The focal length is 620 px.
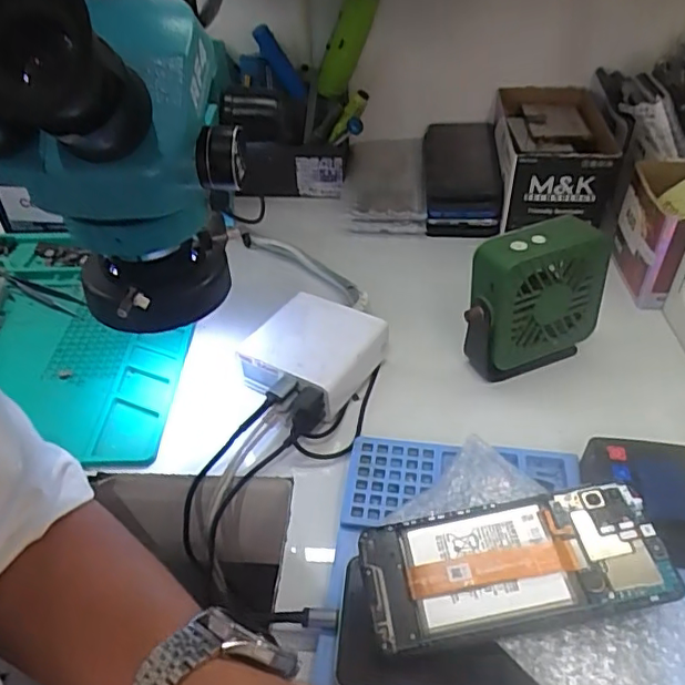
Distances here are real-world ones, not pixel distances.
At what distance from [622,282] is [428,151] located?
0.966 feet

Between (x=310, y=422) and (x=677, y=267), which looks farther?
(x=677, y=267)

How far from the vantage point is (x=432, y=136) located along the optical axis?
0.722m

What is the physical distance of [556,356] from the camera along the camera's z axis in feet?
1.607

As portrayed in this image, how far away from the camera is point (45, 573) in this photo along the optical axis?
32.5 centimetres

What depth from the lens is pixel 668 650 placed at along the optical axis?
307mm

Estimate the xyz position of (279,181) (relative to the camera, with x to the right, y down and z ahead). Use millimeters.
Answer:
(-74, -190, 728)

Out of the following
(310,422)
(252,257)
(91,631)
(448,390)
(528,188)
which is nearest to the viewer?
(91,631)

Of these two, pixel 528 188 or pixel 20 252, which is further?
pixel 20 252

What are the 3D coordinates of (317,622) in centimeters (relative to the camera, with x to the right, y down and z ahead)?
(-1.4, 15.4, 34.0)

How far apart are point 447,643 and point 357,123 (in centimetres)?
49.4

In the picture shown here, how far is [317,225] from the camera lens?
26.68 inches

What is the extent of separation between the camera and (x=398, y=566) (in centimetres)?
34.5

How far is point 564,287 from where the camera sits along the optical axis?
0.448m

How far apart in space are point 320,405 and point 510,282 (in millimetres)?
157

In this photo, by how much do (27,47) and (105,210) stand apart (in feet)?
0.412

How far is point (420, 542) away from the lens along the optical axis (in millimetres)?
351

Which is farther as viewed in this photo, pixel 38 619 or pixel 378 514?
pixel 378 514

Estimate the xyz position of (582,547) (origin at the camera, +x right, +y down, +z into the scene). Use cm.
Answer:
(12.9, 11.0, 33.3)

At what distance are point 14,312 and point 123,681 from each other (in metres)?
0.413

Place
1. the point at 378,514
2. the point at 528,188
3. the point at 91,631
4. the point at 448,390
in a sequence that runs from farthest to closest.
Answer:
the point at 528,188 → the point at 448,390 → the point at 378,514 → the point at 91,631

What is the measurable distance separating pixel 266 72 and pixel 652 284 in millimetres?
456

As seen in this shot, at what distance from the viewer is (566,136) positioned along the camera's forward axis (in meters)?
0.633
